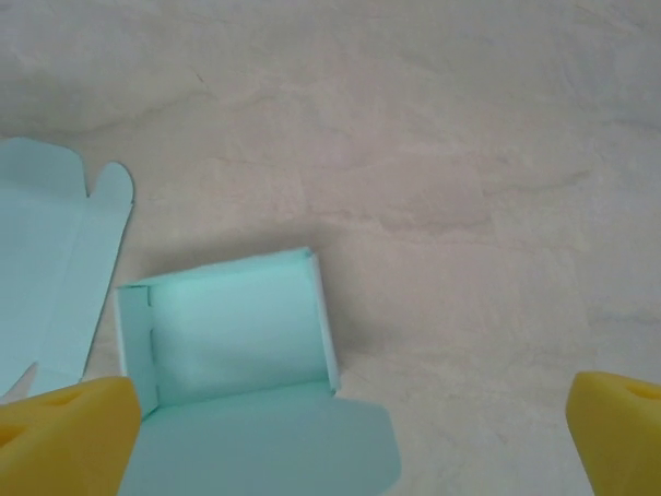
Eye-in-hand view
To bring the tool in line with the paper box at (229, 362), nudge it left.
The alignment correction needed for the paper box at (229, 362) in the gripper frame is 9.6 centimetres to the left and 17.4 centimetres down.
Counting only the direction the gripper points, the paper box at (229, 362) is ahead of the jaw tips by 19.8 centimetres.
